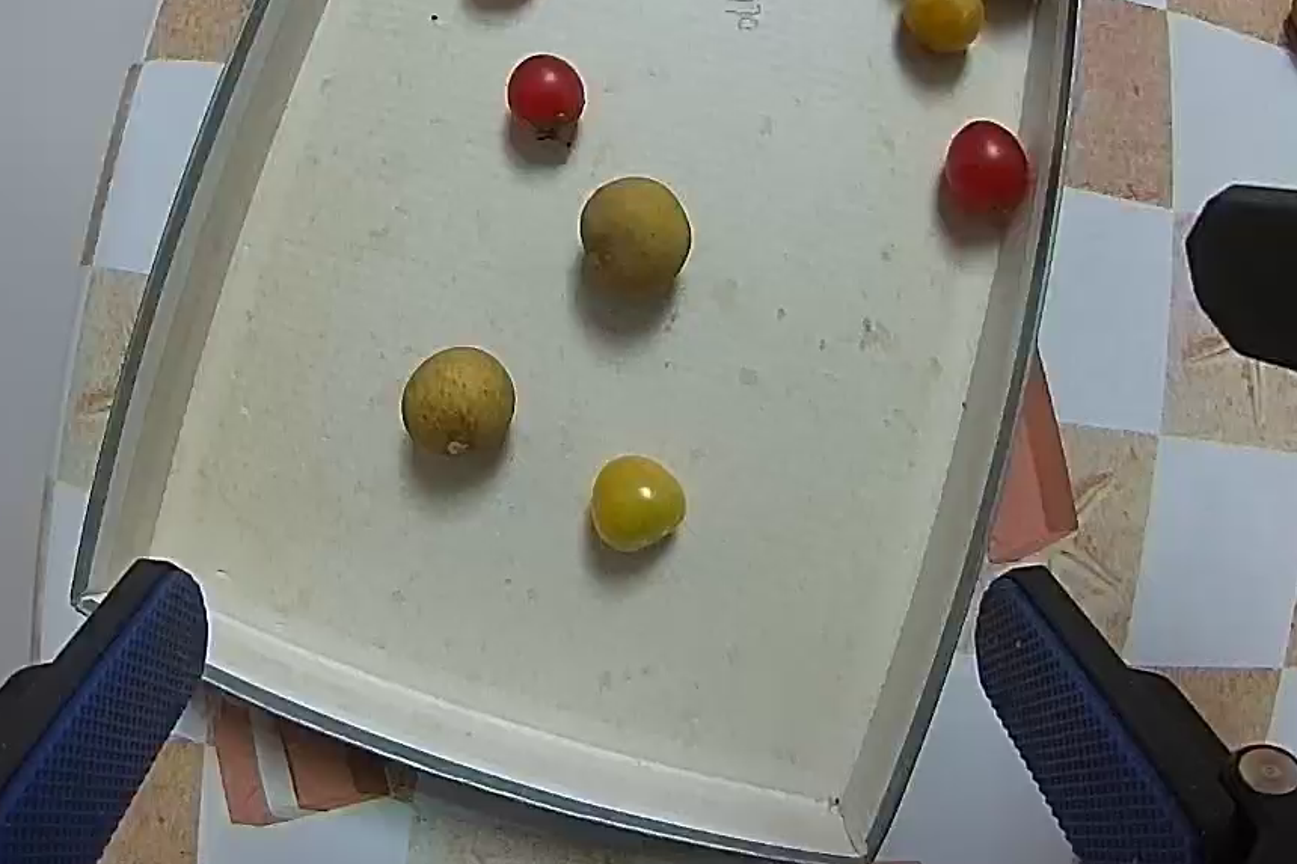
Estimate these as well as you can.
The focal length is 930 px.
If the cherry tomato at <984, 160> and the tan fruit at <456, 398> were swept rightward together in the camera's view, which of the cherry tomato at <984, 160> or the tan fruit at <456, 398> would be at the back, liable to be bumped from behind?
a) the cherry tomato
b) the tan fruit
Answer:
b)
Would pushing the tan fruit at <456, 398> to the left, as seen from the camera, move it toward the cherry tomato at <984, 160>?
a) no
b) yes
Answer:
a)
